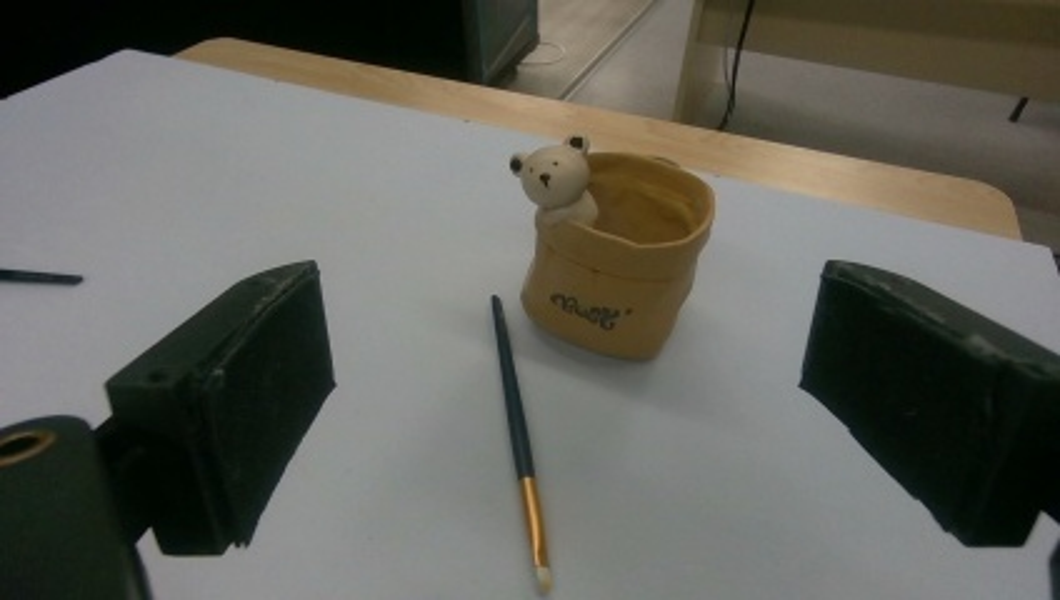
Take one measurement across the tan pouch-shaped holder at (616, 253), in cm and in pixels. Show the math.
Real size ~ 9.4 cm
Edge pixels: (568, 340), (622, 152)
Size in pixels = sqrt((622 - 568)**2 + (340 - 152)**2) = 196 px
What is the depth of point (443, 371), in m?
0.268
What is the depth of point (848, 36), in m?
1.266
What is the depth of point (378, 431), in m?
0.245
